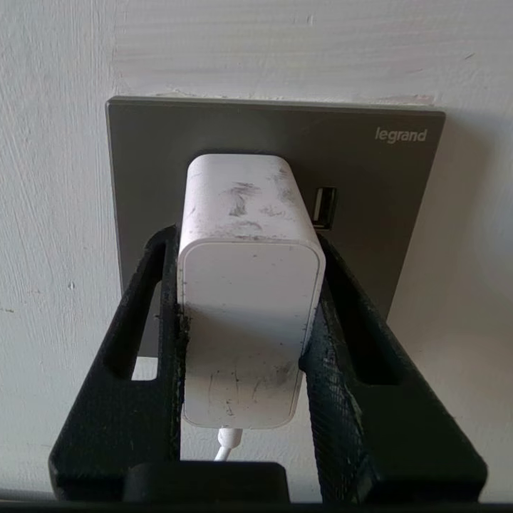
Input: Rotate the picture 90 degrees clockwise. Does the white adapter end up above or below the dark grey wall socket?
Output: above
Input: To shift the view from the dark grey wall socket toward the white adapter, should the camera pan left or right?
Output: left
